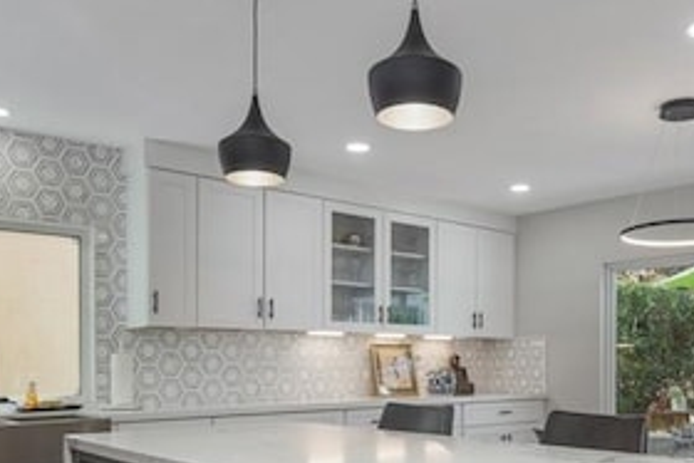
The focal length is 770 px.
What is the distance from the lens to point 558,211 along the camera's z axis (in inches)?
244

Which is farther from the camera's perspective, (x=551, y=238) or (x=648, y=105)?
(x=551, y=238)

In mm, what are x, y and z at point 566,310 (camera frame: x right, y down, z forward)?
(1778, 641, 6012)

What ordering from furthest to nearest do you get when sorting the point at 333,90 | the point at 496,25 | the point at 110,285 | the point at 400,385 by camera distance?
the point at 400,385 > the point at 110,285 > the point at 333,90 > the point at 496,25

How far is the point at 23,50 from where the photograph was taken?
3.40 meters

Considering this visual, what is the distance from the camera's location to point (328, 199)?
5337 millimetres

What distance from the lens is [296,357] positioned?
17.6 ft

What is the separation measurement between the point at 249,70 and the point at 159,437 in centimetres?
165

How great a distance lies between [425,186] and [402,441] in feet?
11.0

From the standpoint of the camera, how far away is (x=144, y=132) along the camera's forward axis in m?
4.47

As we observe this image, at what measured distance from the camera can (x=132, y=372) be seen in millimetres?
4631

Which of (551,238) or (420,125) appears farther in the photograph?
(551,238)

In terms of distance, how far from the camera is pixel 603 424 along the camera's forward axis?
2.49 metres

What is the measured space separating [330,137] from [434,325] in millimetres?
1960

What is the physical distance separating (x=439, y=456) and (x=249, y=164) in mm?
1263

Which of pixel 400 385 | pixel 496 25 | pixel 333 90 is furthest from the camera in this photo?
pixel 400 385

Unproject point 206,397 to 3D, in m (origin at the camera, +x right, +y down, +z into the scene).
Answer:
(-0.87, 1.07, 4.90)

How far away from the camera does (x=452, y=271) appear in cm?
600

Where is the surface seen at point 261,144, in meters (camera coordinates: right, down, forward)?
(-0.27, -0.28, 2.72)

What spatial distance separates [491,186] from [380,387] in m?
1.70

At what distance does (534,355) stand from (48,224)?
3.77 metres

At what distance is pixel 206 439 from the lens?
98.8 inches

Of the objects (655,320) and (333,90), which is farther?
(655,320)
